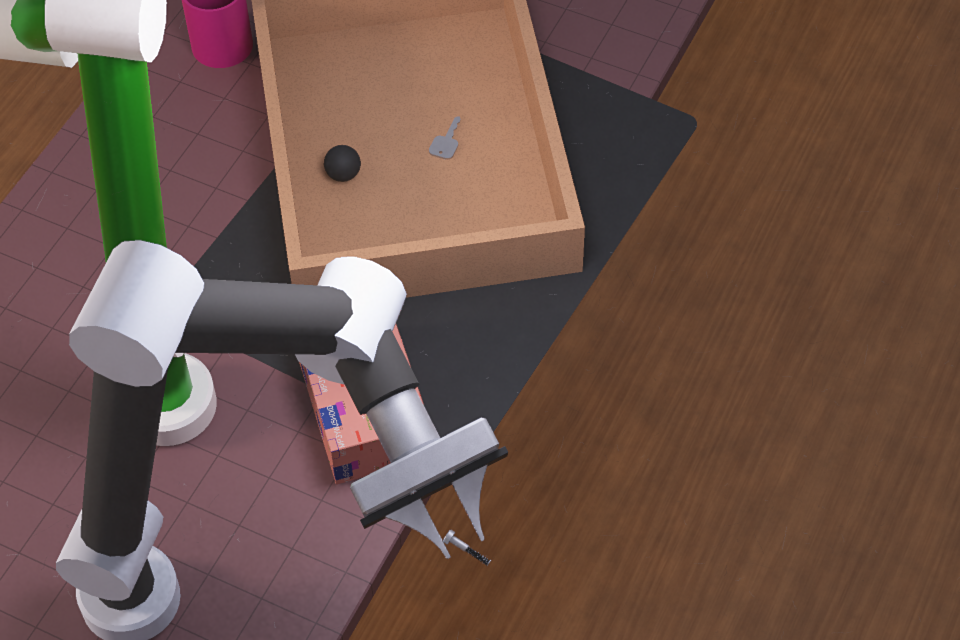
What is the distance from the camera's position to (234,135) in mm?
2053

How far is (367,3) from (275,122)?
228 millimetres

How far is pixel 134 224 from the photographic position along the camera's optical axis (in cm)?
161.4

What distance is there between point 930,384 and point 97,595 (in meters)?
1.423

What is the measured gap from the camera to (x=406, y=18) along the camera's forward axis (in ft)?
7.023

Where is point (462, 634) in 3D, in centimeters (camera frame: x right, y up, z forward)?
(-2.3, -41.4, 244.5)

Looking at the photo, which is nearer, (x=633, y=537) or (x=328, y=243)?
(x=328, y=243)

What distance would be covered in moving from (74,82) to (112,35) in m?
1.592

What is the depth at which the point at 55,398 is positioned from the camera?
1858 mm

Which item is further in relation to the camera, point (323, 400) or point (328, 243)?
point (328, 243)

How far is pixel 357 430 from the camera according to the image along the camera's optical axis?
1758mm

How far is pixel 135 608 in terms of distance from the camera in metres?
1.686

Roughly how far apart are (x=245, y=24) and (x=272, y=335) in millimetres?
797

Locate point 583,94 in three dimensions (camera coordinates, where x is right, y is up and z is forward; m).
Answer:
(0.116, 0.252, 2.080)

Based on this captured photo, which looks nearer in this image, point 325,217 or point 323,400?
point 323,400

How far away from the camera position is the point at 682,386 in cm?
266.3

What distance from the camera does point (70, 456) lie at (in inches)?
71.63

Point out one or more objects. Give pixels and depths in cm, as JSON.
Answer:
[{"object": "ball", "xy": [342, 163], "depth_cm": 197.8}]
